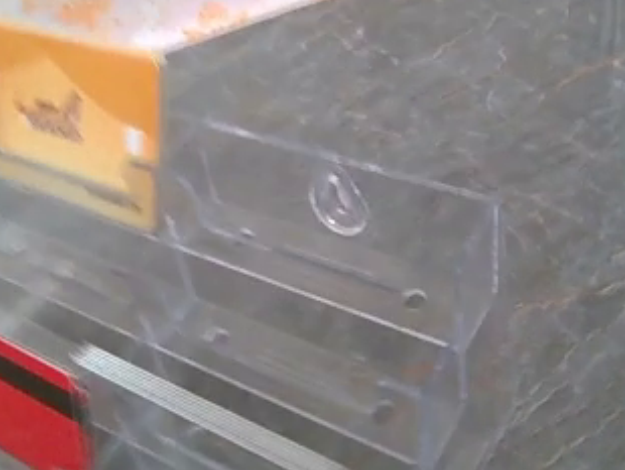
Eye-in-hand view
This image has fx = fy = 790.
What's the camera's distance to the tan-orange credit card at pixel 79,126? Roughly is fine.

26 centimetres.

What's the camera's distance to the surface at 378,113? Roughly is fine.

38 centimetres.

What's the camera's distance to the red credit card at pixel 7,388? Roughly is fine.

27 centimetres.

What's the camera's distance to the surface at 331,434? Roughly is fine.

27 centimetres.

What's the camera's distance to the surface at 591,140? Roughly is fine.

34 centimetres.

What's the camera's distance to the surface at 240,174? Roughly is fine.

37 centimetres.

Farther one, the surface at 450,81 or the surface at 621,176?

The surface at 450,81.

